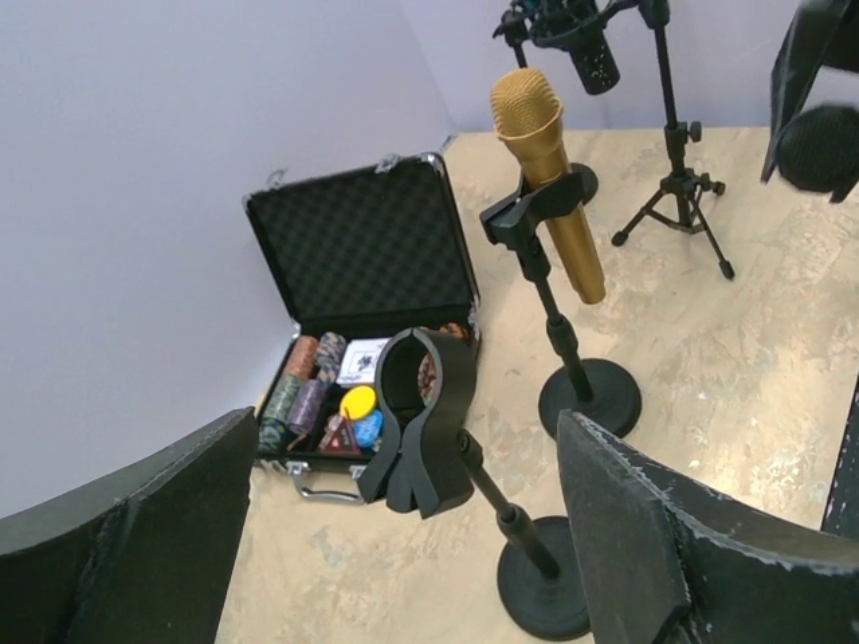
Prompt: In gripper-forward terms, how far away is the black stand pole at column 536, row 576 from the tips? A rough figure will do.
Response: 101 millimetres

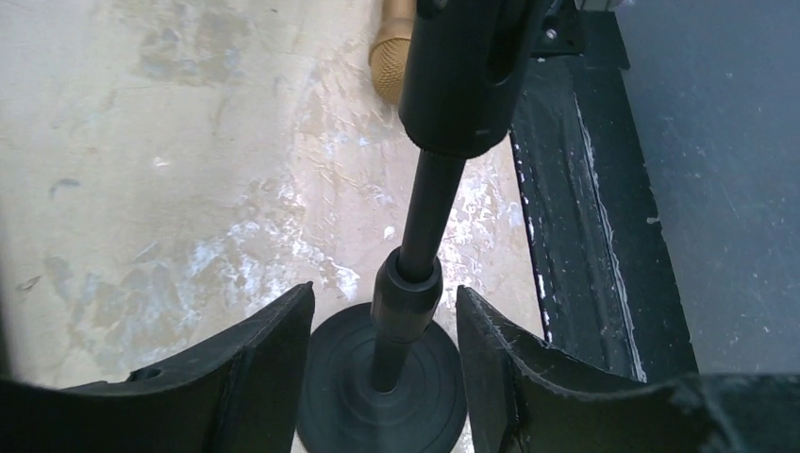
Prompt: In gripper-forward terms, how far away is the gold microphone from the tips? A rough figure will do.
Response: 223 millimetres

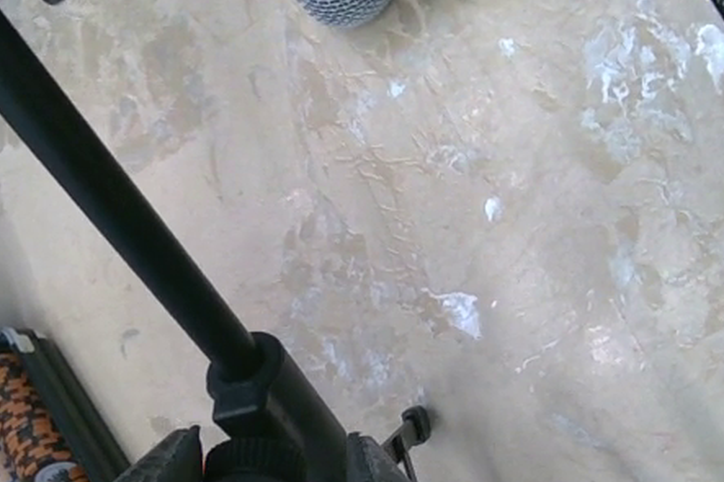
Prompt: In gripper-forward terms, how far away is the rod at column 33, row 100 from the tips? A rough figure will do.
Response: 20 millimetres

